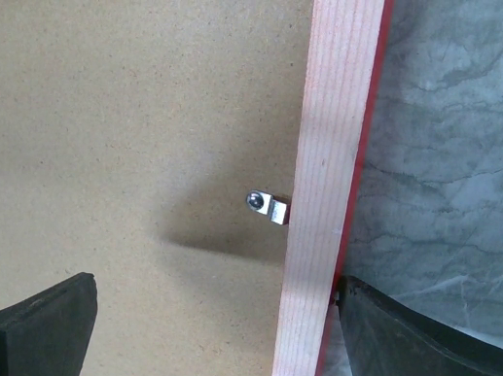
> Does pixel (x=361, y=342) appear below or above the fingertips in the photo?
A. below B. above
A
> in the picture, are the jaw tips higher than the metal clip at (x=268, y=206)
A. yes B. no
B
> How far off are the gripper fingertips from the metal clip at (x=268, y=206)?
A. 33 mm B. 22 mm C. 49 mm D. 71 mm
A
